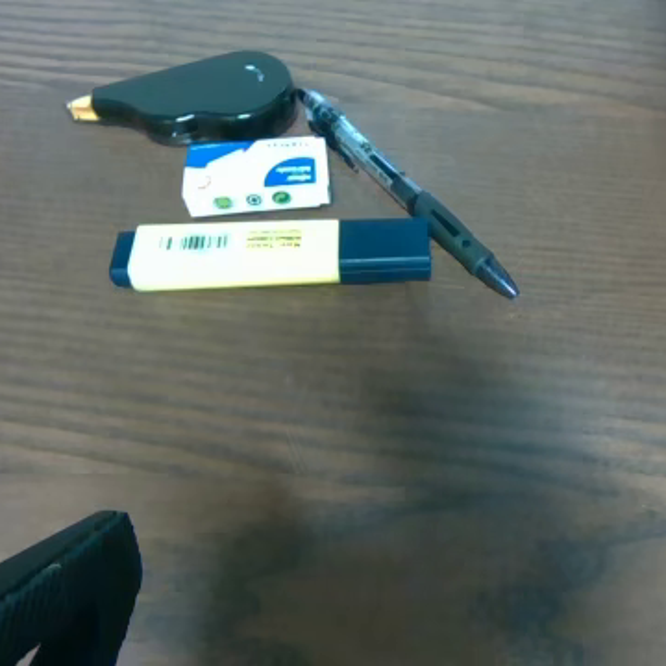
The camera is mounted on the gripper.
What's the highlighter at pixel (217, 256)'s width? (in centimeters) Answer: 2.5cm.
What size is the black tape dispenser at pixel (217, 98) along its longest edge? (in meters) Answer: 0.100m.
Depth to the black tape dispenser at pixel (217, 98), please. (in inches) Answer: 10.0in.
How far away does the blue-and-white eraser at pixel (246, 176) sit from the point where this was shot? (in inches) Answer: 9.2in.
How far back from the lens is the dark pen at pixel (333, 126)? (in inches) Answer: 10.2in.
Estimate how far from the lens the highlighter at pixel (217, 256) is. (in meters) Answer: 0.215m.
